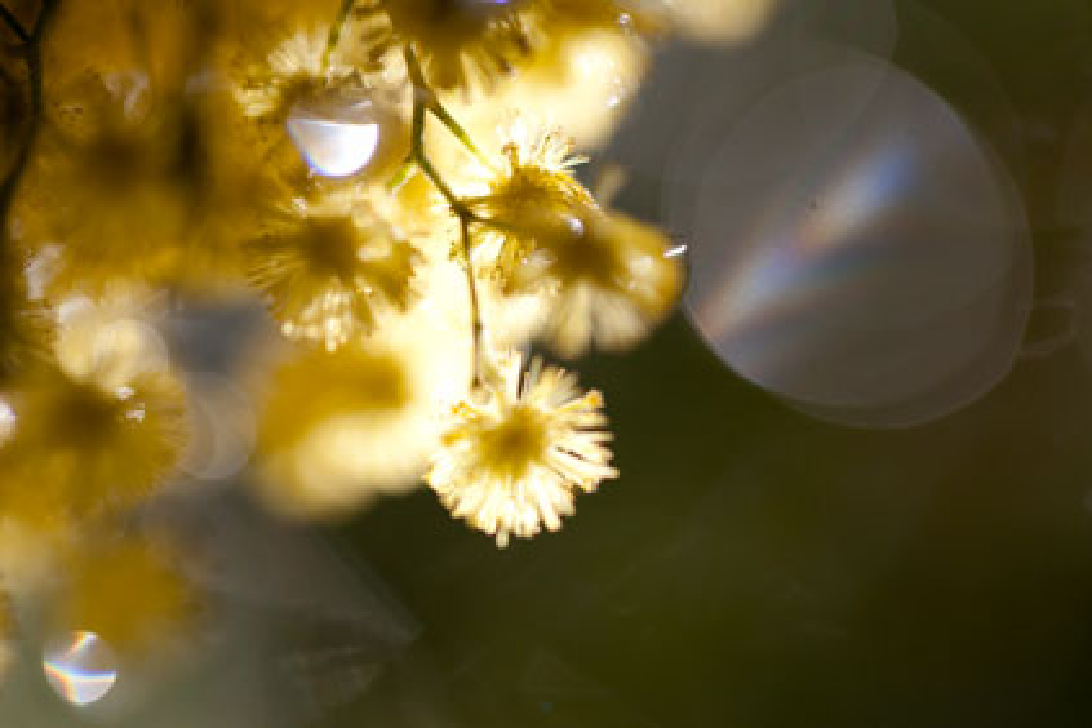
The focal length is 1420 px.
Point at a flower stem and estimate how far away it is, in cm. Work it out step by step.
Location: (442, 187)
Endpoints: (411, 50), (481, 378)
Span in the image = √((481 - 411)² + (378 - 50)²) = 335 px
True span ≈ 1.4 cm
Distance = focal length × true span / span in the image = 1420 × 1.4 / 335 = 5.9 cm
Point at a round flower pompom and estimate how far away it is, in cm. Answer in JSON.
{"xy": [522, 450], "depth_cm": 6.0}
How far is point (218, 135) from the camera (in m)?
0.062
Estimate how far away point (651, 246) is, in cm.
6.2
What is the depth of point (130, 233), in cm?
6.1
